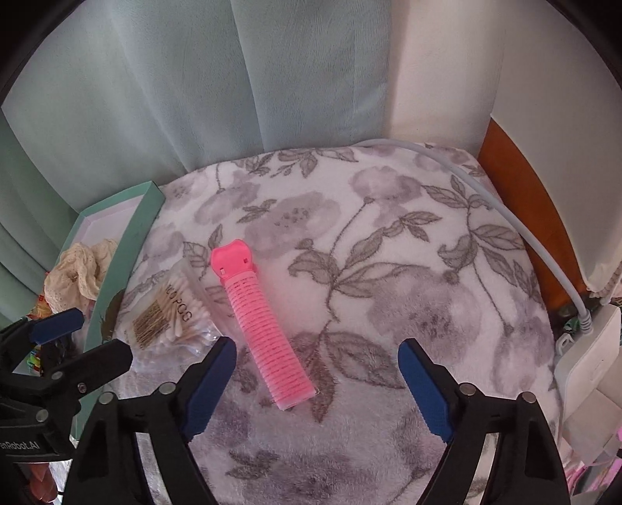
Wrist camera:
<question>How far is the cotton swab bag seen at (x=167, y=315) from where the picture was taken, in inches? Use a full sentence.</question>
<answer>In camera coordinates, the cotton swab bag seen at (x=167, y=315) has a depth of 5.0 inches.</answer>
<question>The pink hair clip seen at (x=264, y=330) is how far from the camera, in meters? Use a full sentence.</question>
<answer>The camera is separated from the pink hair clip seen at (x=264, y=330) by 0.126 meters.</answer>
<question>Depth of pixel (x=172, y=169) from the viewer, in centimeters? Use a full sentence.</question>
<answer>Along the camera's viewing axis, pixel (x=172, y=169) is 23.7 centimeters out.</answer>
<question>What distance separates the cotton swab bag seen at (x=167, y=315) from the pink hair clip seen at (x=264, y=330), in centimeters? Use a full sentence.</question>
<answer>The distance of the cotton swab bag seen at (x=167, y=315) from the pink hair clip seen at (x=264, y=330) is about 6.5 centimeters.</answer>
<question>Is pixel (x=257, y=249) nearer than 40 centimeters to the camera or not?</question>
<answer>Yes.</answer>
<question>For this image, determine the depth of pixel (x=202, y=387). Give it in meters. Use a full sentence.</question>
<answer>Seen from the camera, pixel (x=202, y=387) lies at a depth of 0.072 meters.</answer>
